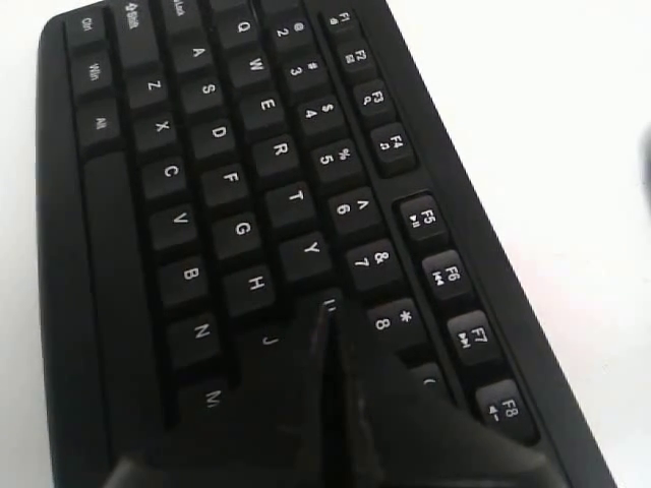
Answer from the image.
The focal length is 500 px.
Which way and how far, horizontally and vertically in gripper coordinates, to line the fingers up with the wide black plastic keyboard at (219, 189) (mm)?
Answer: Move 36 millimetres left and 27 millimetres up.
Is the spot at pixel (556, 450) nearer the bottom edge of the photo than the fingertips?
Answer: Yes.
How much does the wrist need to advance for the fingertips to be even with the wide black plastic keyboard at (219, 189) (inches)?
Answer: Looks like 2.3 inches.
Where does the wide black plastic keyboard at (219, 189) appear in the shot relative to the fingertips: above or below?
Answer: The wide black plastic keyboard at (219, 189) appears above the fingertips in the shot.
